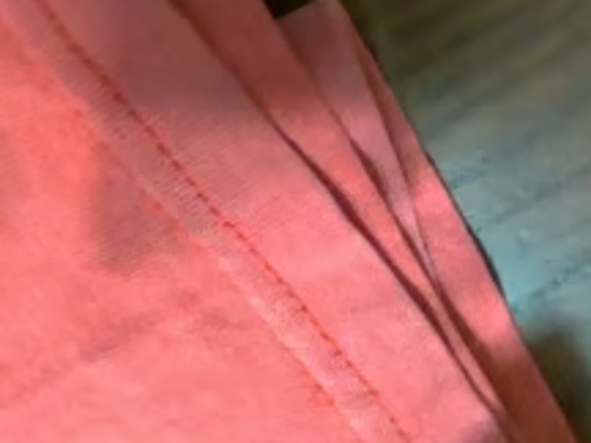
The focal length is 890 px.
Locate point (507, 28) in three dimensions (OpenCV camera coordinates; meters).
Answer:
(0.027, -0.025, 0.118)

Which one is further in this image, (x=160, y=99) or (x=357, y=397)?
(x=357, y=397)

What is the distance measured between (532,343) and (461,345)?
1.5cm

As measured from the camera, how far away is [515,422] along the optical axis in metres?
0.14

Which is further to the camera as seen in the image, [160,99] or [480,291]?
[480,291]

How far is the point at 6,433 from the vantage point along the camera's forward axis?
0.435ft

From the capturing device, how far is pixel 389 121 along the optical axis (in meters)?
0.12

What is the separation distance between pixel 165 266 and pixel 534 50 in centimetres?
5.6

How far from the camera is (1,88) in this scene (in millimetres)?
107

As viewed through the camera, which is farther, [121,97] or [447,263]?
[447,263]

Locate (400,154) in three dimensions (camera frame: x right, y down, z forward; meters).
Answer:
(0.014, -0.009, 0.123)

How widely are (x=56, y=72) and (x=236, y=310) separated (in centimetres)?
4.0

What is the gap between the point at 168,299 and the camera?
0.395ft

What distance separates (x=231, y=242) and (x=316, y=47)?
27mm

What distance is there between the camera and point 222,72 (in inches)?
4.17

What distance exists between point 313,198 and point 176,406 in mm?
39

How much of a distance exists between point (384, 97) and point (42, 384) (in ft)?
0.21

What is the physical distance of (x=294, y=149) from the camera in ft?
0.36

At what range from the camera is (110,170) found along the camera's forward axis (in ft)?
0.36

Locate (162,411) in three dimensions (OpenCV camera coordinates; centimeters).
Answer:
(-2.0, 2.8, 13.0)

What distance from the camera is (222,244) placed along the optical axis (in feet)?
0.38
